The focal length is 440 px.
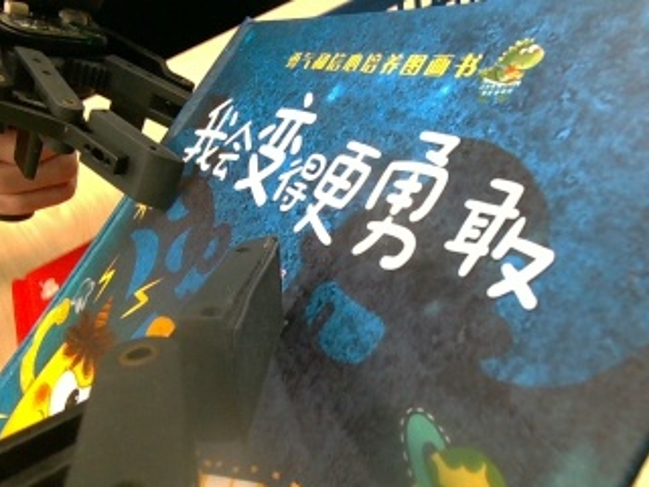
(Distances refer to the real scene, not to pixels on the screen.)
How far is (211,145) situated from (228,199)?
3.6 centimetres

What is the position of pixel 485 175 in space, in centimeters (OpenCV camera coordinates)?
(3.5, -1.5, 9.3)

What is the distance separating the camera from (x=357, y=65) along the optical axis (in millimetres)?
148

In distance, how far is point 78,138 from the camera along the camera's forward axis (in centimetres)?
17.4

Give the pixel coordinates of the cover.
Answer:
(463, 234)

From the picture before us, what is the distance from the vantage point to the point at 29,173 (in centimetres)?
19.9

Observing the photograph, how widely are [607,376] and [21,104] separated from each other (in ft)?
0.657

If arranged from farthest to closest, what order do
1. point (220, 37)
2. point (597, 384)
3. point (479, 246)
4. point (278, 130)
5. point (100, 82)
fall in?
point (220, 37) > point (100, 82) > point (278, 130) > point (479, 246) > point (597, 384)

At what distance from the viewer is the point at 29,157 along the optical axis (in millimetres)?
195

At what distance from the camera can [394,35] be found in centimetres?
14.3

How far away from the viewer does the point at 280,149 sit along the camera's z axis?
15.4cm

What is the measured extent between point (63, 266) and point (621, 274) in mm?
289

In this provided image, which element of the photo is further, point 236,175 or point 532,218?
point 236,175

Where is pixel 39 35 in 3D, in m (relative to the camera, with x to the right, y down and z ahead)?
(-0.120, -0.088, 0.197)

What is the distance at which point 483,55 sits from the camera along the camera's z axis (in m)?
0.115

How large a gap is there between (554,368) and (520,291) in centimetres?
1.5

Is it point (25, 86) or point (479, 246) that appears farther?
point (25, 86)

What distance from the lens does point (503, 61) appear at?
0.110 m
